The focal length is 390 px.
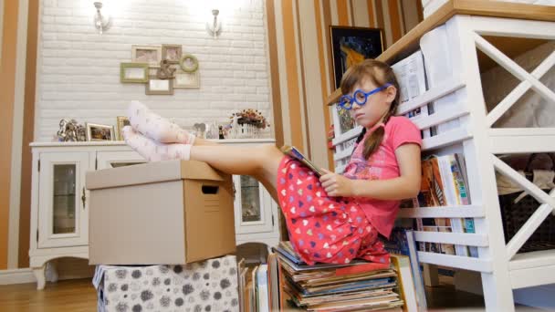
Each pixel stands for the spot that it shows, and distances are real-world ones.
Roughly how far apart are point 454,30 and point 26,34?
316 centimetres

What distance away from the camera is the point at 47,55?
3043 millimetres

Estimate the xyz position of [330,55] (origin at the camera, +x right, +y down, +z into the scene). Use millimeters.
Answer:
(487, -919, 3520)

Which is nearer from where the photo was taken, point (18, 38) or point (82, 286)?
point (82, 286)

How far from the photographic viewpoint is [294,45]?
347cm

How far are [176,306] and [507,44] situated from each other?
130 centimetres

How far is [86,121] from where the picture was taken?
2990 mm

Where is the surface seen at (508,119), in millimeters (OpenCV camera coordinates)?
(814, -127, 1358)

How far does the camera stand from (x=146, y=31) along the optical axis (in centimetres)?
322

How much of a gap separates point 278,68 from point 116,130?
1.44 metres

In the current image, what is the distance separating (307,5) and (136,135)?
2588 mm

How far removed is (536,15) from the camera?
1.13 m

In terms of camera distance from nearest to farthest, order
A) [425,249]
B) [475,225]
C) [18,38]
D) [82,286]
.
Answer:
[475,225]
[425,249]
[82,286]
[18,38]

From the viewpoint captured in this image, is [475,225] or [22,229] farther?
[22,229]

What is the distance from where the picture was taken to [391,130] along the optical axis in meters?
1.24

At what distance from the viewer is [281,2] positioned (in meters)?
3.51

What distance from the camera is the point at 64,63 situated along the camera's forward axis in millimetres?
3068

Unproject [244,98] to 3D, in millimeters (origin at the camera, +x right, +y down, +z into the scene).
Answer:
(-286, -490, 3320)

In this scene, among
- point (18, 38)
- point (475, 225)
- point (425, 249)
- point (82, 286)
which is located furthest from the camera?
point (18, 38)

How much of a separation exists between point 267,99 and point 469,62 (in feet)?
7.92

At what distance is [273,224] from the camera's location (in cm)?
276

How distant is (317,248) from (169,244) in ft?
1.43

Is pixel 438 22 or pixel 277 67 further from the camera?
pixel 277 67
